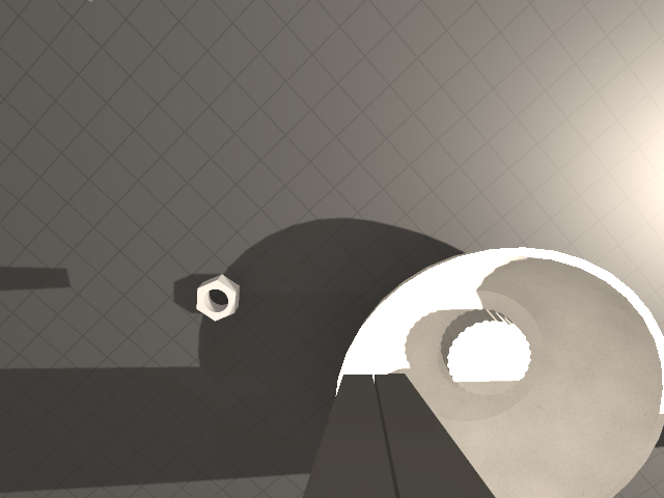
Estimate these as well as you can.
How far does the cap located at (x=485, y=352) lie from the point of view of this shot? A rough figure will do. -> 18 centimetres
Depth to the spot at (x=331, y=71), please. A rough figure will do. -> 17 centimetres
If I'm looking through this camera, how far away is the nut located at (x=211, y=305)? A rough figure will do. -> 19 centimetres
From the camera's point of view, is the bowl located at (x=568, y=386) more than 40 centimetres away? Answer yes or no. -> no
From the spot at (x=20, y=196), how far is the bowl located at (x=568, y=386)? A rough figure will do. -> 25 centimetres
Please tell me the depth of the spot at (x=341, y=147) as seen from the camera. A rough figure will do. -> 18 centimetres
